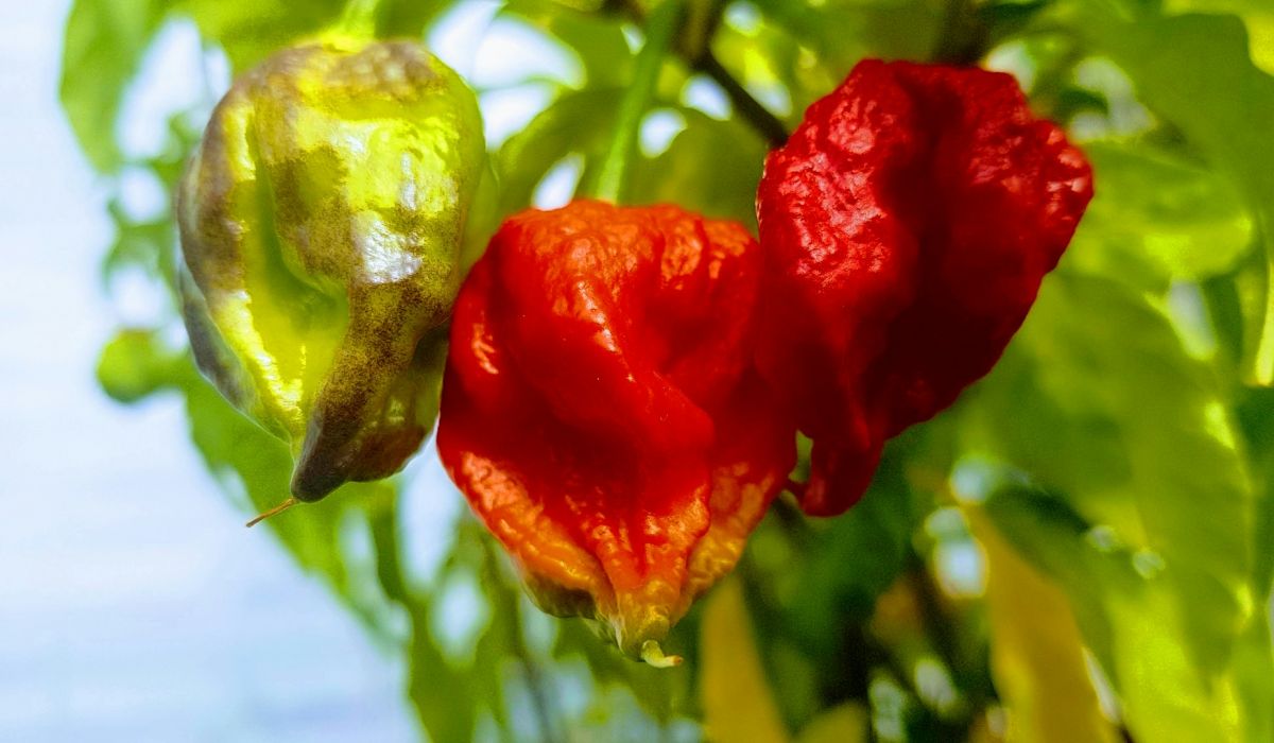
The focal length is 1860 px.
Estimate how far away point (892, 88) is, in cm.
21.5
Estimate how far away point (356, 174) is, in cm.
20.2
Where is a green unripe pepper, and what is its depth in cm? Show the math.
Location: (333, 249)
Edge pixels: (311, 499), (349, 39)
Apparent size = sqrt((349 - 311)^2 + (499 - 39)^2) = 462 px
Physical size: about 5.1 cm
Depth = focal length * physical size / apparent size = 1860 * 5.1 / 462 = 20.5 cm
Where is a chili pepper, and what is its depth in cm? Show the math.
Location: (614, 411)
Edge pixels: (595, 204), (637, 655)
Apparent size = sqrt((637 - 595)^2 + (655 - 204)^2) = 453 px
Physical size: about 5.1 cm
Depth = focal length * physical size / apparent size = 1860 * 5.1 / 453 = 20.9 cm
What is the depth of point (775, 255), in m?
0.204
